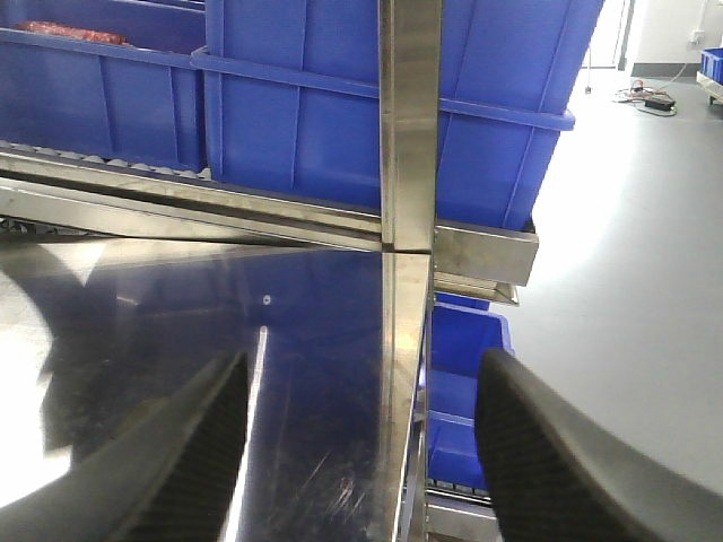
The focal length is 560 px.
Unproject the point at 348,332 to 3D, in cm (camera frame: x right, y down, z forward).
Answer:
(-1.4, 7.8, 54.6)

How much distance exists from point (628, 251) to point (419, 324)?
1925 millimetres

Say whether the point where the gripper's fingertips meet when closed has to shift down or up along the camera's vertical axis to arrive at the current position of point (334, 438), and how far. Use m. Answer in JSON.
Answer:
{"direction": "down", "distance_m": 0.113}

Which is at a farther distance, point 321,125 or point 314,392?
point 321,125

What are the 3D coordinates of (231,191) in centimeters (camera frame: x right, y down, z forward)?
(-17.4, -8.1, 74.2)

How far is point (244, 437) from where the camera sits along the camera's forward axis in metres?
0.115

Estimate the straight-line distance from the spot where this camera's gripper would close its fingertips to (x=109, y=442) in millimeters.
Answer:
387

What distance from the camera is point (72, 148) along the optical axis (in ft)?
2.798

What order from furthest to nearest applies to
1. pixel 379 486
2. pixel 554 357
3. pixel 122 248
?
1. pixel 554 357
2. pixel 122 248
3. pixel 379 486

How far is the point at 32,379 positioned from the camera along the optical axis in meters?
0.496

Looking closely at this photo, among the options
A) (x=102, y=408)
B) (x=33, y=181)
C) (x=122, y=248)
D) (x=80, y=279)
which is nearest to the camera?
(x=102, y=408)

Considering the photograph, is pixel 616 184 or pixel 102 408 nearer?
pixel 102 408

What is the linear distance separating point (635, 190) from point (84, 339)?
8.712ft

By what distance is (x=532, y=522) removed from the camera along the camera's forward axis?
90 mm

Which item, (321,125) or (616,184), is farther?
(616,184)

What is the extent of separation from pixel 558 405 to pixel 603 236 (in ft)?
7.942

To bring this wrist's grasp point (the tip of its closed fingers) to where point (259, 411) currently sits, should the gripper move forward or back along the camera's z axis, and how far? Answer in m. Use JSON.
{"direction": "forward", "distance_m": 0.336}

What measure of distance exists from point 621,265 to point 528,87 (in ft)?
5.486

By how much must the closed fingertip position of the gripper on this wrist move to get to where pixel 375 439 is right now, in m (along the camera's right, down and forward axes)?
(0.010, 0.113, 0.308)

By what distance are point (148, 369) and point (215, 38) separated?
1.351 ft

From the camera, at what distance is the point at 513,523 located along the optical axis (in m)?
0.099

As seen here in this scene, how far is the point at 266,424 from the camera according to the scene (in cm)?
44.4

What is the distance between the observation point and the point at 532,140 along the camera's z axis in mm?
694

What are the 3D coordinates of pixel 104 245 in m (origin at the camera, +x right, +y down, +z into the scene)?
(-0.328, -0.009, 0.718)

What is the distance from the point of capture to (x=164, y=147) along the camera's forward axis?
0.822 meters

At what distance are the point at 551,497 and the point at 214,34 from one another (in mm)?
707

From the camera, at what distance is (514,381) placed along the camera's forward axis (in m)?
0.102
